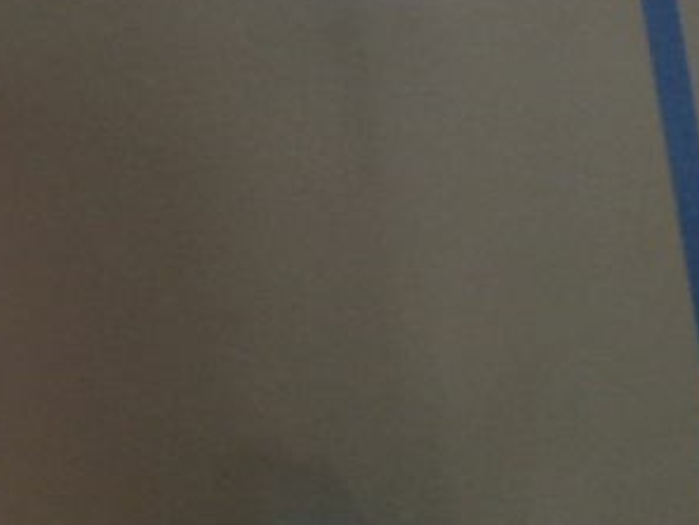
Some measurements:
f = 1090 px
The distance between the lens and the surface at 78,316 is 30.7 cm.
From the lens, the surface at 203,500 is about 30.6 cm away.
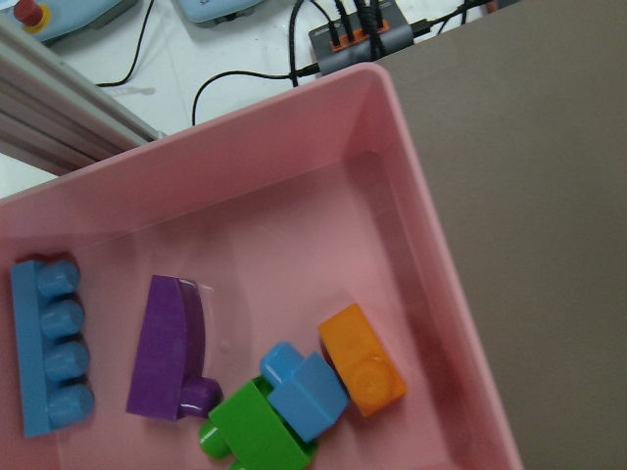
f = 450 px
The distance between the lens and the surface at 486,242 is 31.3 cm.
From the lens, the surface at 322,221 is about 33.8 cm away.
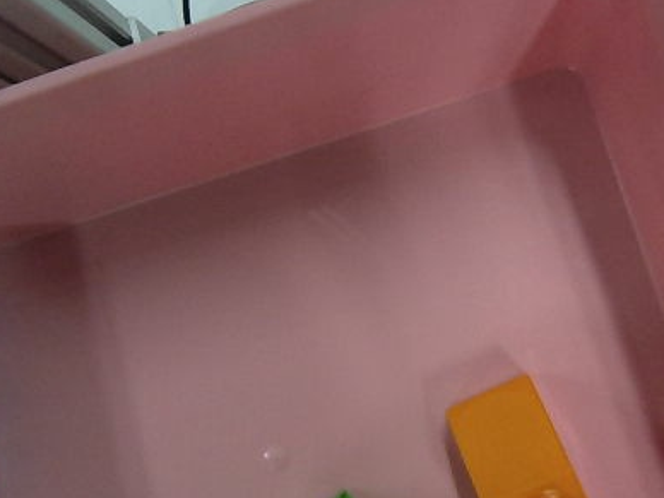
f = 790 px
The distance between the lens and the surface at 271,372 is 30.4 cm.
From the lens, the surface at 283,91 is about 26.0 cm away.
